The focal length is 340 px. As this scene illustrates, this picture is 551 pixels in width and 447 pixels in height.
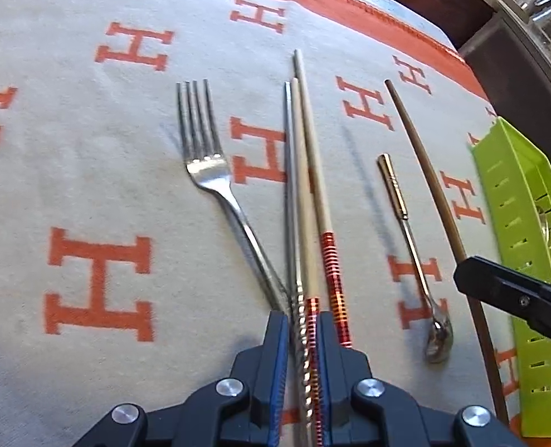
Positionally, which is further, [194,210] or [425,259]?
[425,259]

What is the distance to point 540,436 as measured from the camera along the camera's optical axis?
0.157 meters

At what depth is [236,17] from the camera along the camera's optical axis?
234 millimetres

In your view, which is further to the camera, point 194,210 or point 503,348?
point 503,348

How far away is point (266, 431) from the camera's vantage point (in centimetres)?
6.9

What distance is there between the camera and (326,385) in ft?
0.265

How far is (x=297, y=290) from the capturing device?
0.503ft

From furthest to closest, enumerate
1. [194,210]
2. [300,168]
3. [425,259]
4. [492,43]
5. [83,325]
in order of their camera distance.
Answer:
[492,43]
[425,259]
[300,168]
[194,210]
[83,325]

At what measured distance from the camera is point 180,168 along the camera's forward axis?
16.1 cm

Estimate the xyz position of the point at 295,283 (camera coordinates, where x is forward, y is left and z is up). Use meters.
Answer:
(0.155, -0.009, -0.027)

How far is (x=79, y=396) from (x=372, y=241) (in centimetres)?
16.8

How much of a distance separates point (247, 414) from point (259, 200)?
11.4 cm

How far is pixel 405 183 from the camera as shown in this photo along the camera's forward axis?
8.96 inches

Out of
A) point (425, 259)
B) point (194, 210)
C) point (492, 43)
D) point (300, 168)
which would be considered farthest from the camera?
point (492, 43)

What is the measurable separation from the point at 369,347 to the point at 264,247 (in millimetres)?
73

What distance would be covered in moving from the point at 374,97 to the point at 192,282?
211 millimetres

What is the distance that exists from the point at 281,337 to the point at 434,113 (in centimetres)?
28.8

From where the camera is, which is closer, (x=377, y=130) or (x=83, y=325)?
(x=83, y=325)

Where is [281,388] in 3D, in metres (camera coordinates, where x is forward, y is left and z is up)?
(0.083, -0.001, -0.044)

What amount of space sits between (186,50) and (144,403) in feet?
0.653

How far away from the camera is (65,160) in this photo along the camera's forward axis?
13.7cm

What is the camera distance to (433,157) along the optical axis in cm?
26.0

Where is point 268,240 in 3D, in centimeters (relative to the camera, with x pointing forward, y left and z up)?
(16.4, 0.3, -0.8)
